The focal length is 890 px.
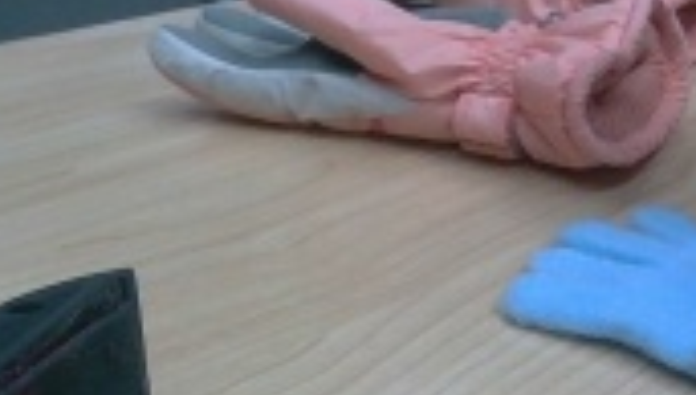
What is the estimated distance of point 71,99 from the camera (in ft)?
1.371

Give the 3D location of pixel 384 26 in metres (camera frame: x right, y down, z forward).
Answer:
(0.015, -0.062, 0.334)

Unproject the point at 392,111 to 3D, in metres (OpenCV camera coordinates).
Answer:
(0.018, -0.031, 0.335)

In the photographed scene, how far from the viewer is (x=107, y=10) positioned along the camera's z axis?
66.60 inches

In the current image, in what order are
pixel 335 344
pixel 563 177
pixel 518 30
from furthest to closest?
pixel 518 30 > pixel 563 177 > pixel 335 344

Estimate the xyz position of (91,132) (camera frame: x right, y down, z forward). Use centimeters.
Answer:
(-10.0, -2.5, 38.2)

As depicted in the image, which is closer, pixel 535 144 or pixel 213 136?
pixel 535 144

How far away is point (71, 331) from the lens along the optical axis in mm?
80

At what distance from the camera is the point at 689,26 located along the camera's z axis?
42.2cm

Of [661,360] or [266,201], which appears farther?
[266,201]

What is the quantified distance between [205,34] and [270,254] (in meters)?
0.144

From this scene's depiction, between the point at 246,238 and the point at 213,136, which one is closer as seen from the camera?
the point at 246,238

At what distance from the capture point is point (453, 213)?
0.292 metres

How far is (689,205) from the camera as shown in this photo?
0.285 m

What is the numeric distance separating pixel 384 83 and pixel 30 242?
0.132 metres

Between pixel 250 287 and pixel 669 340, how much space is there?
12.0 cm

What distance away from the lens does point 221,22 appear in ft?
1.308

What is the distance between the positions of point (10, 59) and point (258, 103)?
0.181 m

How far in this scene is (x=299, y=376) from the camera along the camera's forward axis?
0.220 m

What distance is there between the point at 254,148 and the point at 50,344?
278 mm

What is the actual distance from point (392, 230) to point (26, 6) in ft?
4.841

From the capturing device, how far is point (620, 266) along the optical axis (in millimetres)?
236

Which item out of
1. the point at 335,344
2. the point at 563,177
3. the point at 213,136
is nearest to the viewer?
the point at 335,344
